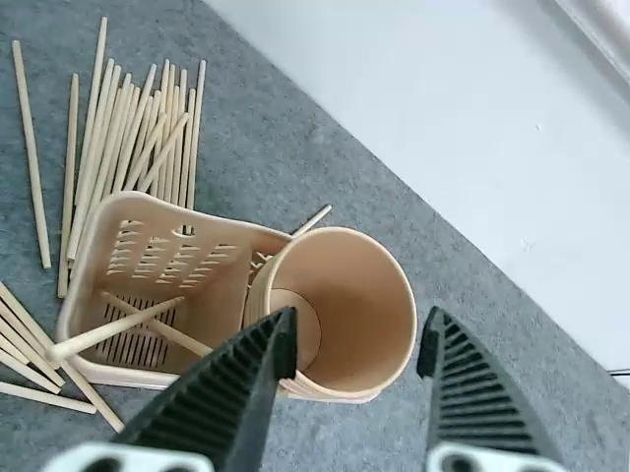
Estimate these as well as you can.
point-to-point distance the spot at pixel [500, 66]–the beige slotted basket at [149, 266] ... 0.335 meters.
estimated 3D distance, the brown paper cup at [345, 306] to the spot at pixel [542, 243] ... 0.335 meters.
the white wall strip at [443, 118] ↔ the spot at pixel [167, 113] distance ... 0.269 meters.
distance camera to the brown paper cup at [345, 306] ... 0.261 meters.
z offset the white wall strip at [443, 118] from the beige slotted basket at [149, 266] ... 0.181 meters.
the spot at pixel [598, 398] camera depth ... 0.554 meters.
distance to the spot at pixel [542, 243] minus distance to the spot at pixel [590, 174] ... 0.080 meters.
